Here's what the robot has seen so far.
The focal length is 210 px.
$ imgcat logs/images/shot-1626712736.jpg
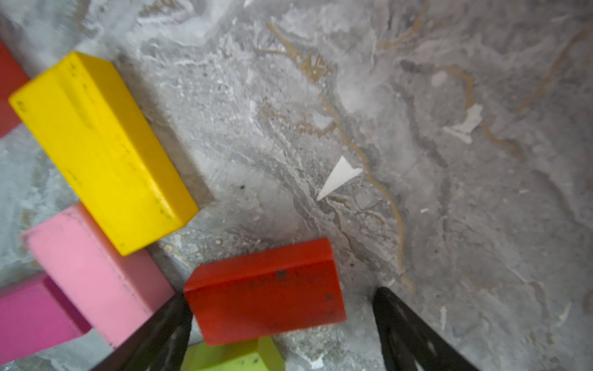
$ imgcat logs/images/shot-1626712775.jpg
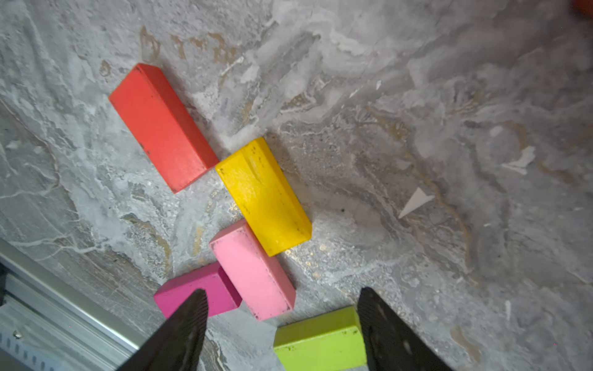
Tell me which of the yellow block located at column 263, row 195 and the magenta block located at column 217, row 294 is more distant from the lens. the magenta block
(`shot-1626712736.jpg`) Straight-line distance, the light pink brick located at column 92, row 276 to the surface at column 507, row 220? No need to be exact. about 17 cm
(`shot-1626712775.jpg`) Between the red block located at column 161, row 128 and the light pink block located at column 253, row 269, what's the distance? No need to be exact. about 9 cm
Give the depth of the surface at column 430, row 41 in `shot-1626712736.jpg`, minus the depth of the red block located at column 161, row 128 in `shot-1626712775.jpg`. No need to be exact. -4 cm
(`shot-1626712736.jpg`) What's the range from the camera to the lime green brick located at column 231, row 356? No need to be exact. about 9 cm
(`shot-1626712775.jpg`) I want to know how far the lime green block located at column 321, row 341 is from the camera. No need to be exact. about 13 cm
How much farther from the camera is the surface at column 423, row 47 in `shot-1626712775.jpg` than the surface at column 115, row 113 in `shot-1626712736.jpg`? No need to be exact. 3 cm
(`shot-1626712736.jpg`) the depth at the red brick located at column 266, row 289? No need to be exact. about 8 cm
